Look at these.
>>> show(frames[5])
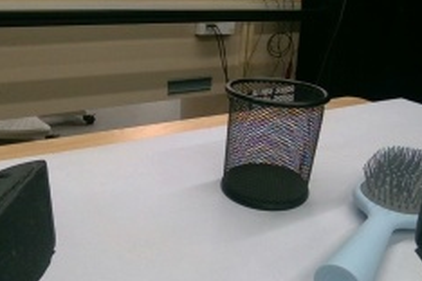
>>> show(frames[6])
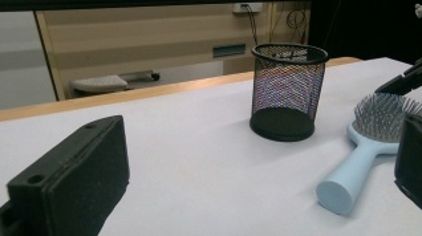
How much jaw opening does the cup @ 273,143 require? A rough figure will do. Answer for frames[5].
0.08 meters
